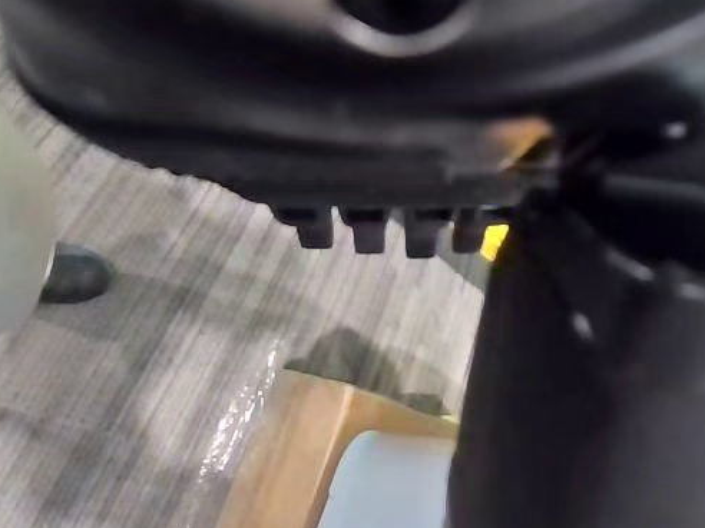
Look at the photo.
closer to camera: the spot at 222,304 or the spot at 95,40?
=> The spot at 95,40
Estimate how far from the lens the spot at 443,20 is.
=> ~46 millimeters
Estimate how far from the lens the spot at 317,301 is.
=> ~762 millimeters
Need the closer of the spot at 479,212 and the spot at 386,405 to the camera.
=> The spot at 479,212
